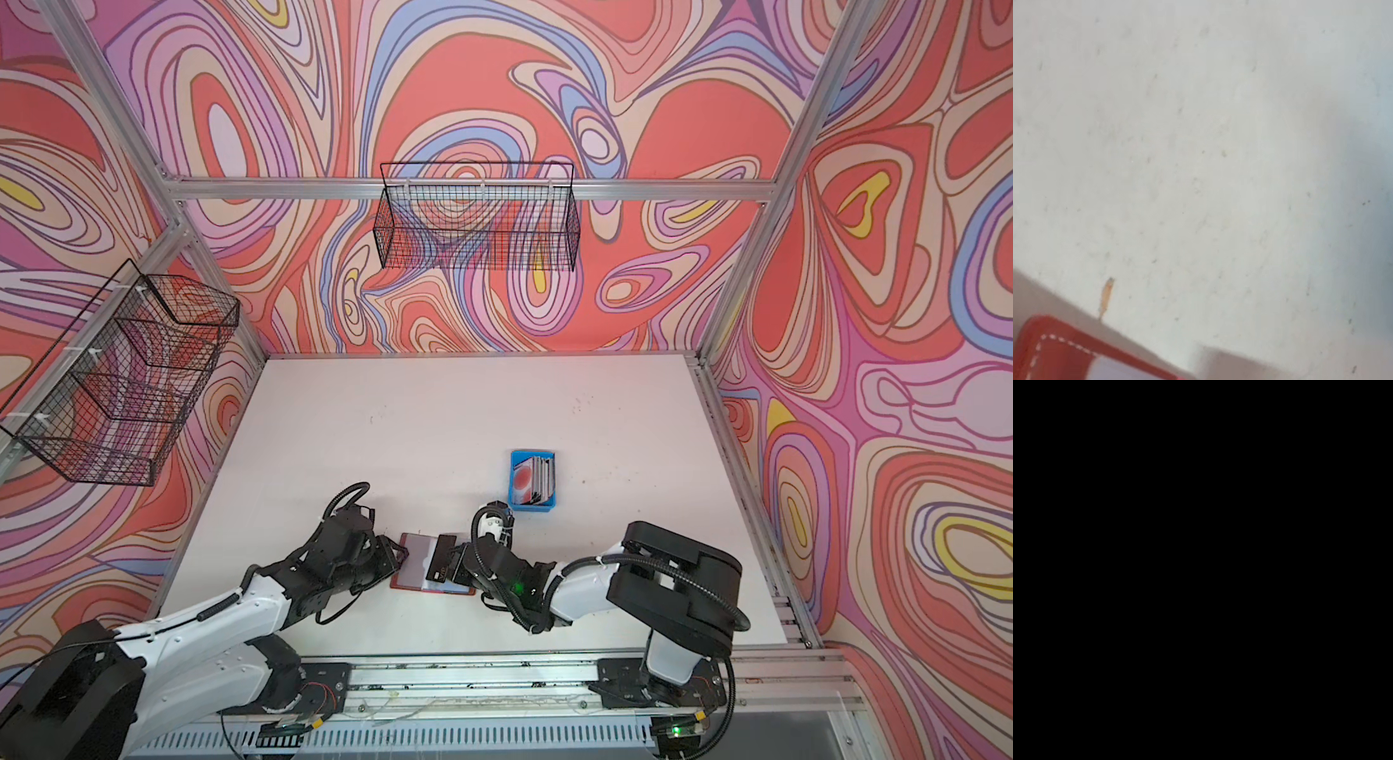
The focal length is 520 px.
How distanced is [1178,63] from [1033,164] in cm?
5.0

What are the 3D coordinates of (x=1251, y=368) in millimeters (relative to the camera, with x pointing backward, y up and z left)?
(-172, -51, -14)

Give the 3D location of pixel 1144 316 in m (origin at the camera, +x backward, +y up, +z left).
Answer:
(-0.131, -0.029, 0.013)

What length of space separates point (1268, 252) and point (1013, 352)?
0.317ft

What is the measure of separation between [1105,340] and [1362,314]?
14.3 centimetres

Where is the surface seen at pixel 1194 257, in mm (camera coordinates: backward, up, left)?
(-146, -17, 3)

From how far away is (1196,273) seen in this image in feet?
0.48

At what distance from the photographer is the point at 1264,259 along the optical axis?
0.17m

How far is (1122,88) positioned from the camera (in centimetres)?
12.3

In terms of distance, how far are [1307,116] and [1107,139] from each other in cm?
9.0

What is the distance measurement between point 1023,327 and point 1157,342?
4.4 cm

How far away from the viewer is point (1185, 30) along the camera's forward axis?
14.2 cm

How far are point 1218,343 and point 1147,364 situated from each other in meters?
0.03

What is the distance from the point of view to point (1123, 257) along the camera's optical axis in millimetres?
124

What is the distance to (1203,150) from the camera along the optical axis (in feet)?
0.49

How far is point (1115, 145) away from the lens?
0.12 m

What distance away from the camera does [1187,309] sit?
145mm

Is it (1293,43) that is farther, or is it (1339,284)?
(1339,284)

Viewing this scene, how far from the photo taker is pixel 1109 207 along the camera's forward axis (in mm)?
120
